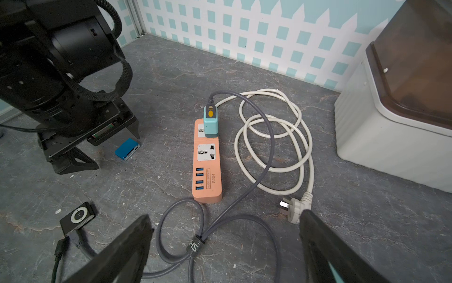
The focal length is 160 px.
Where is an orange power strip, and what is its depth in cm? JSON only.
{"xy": [206, 187], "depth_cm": 26.2}
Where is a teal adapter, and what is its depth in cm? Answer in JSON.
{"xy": [211, 109], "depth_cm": 26.6}
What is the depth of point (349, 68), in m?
0.446
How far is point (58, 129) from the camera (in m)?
0.203
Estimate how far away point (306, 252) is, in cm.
8.9
